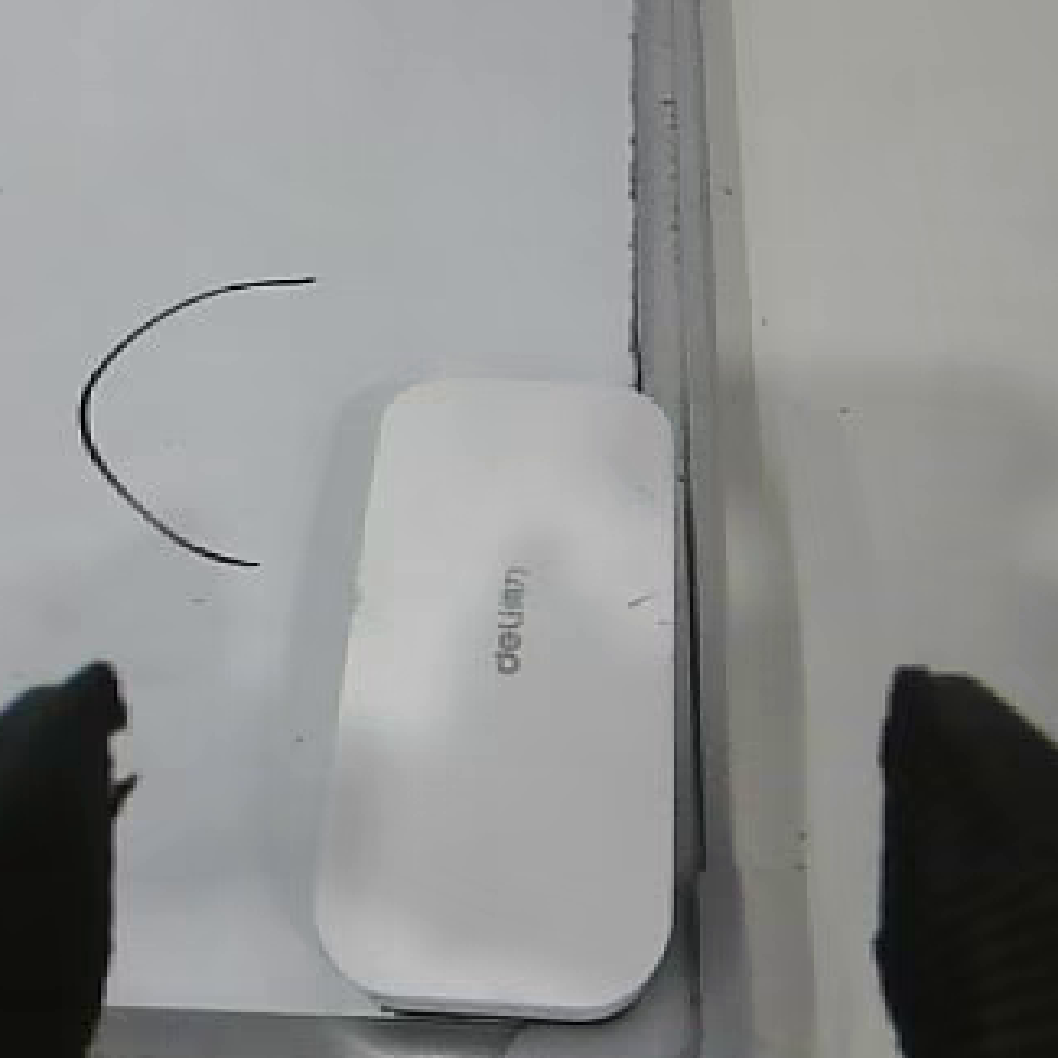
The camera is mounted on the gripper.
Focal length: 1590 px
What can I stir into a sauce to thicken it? A cornstarch and cold water slurry.
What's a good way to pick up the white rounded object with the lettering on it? Grip it by its two long sides.
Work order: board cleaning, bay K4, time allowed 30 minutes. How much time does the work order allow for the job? The work order allows 30 minutes.
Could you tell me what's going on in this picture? A white, rounded rectangular object with a brand name on it rests near the edge of a pale board. A black curve is marked on the board to its left, and two dark gripper fingers reach in from the lower sides.
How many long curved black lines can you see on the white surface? There is one long curved black line.
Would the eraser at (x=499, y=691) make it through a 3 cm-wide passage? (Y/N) N
